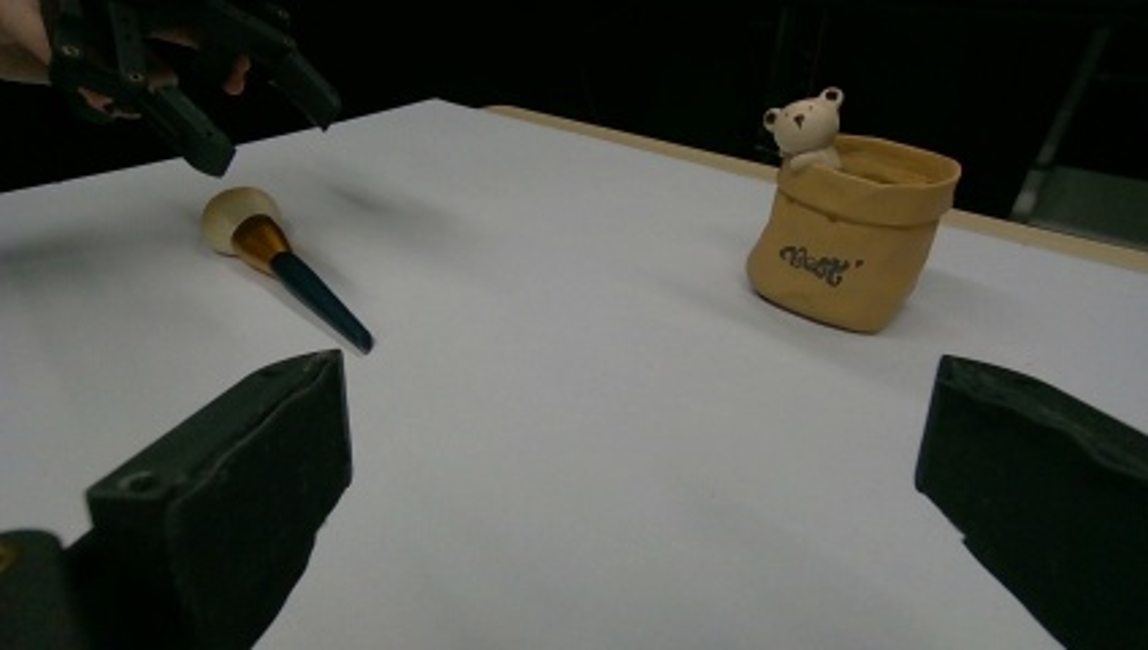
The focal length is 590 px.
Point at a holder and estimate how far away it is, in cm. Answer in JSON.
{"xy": [851, 231], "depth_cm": 26.5}
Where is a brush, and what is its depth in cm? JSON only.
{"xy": [277, 258], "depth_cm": 32.5}
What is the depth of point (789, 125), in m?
0.265
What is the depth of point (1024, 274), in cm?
33.7
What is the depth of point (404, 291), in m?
0.331
